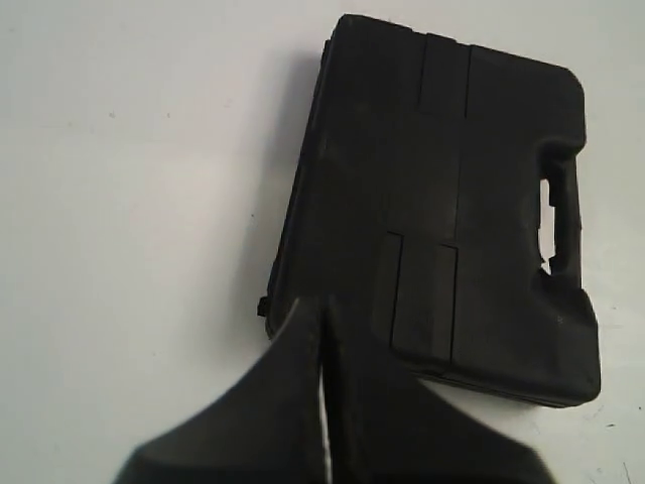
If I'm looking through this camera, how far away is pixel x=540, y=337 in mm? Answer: 322 millimeters
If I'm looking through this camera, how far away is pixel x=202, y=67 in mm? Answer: 433 millimeters
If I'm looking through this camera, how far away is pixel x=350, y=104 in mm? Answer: 370 millimeters
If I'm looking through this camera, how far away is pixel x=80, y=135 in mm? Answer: 390 millimeters
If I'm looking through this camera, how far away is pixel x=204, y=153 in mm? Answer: 402 millimeters
